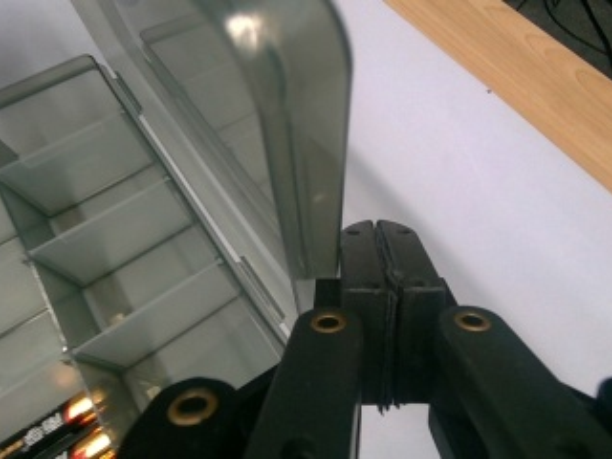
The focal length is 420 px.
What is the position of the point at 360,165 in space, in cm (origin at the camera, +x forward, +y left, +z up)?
(23.3, -3.1, 3.6)

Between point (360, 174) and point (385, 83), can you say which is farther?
point (385, 83)

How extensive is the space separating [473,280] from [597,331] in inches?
2.43

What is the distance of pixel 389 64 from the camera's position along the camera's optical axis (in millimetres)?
268

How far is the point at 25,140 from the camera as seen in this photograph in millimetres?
233

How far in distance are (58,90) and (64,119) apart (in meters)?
0.018

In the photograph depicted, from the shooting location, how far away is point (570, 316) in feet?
0.620

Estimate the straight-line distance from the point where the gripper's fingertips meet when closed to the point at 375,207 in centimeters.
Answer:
11.4

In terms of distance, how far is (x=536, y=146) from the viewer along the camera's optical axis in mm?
234

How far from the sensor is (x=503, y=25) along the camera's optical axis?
12.06 inches

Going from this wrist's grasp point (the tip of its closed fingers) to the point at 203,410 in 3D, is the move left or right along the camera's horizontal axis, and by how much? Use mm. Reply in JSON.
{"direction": "left", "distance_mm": 32}

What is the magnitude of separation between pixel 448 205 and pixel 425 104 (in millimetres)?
72

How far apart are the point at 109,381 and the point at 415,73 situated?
0.783 ft

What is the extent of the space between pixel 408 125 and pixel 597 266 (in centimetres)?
12.7

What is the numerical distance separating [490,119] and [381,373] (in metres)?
0.212

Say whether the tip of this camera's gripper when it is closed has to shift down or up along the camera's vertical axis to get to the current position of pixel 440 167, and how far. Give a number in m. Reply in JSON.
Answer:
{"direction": "up", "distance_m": 0.044}

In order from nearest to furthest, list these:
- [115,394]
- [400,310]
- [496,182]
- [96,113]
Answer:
[400,310] → [115,394] → [496,182] → [96,113]

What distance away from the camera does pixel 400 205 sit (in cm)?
22.1

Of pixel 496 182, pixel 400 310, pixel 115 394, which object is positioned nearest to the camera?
pixel 400 310

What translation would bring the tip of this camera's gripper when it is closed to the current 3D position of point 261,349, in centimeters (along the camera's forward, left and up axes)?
(7.8, 3.7, -4.5)

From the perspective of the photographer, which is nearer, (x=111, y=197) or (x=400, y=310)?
(x=400, y=310)

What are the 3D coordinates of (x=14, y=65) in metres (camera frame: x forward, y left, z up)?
(0.282, 0.188, 0.106)

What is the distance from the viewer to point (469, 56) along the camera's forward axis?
0.959 feet

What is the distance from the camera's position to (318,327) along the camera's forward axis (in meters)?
0.072

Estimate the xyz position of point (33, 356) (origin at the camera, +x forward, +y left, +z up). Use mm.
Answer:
(195, 122, -57)

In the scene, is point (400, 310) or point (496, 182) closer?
point (400, 310)

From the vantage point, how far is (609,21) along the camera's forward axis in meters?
1.292
